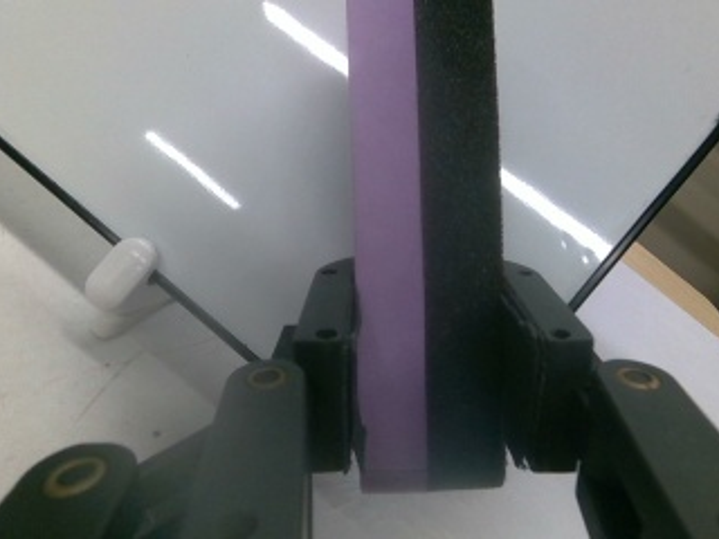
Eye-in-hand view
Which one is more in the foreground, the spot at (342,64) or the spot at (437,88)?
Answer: Should be the spot at (437,88).
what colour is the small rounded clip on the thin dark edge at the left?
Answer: white
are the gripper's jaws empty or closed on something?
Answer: they're closed on something, holding it between them.
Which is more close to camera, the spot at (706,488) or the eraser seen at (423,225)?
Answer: Pretty sure it's the spot at (706,488).
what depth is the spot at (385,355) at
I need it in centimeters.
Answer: I'd say 8.0 centimeters.
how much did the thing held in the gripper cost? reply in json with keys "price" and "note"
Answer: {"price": null, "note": "can't tell the price from the photo"}
